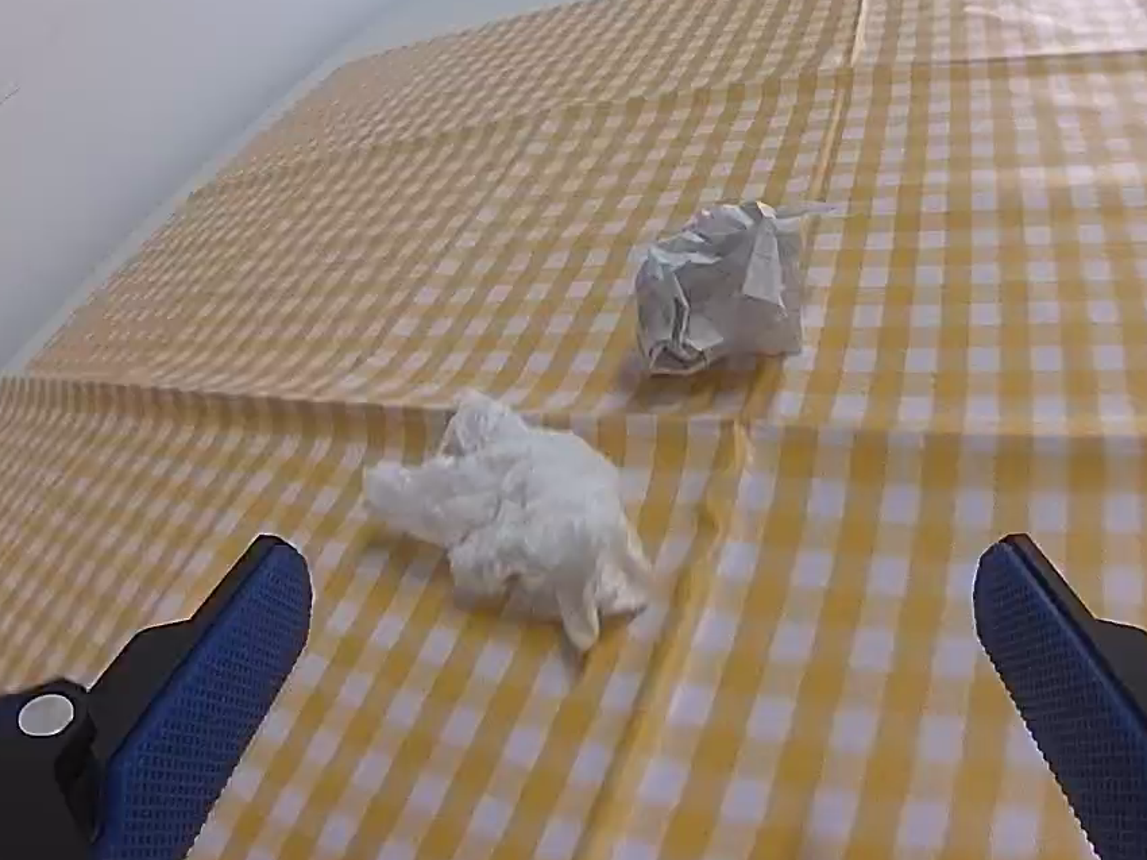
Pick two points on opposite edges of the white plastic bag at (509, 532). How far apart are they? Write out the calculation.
Actual span ≈ 6.0 cm
Edges: (459, 590), (587, 444)
Apparent span = √((587 − 459)² + (590 − 444)²) = 194 px
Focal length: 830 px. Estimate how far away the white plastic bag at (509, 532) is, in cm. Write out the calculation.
Depth = focal length × actual span ÷ apparent span = 830 × 6.0 ÷ 194 = 25.7 cm
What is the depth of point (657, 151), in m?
0.449
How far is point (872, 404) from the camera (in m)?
0.262
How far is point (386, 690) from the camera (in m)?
0.233
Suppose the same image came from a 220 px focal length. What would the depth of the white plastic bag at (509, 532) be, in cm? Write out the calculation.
Depth = focal length × actual span ÷ apparent span = 220 × 6.0 ÷ 194 = 6.8 cm
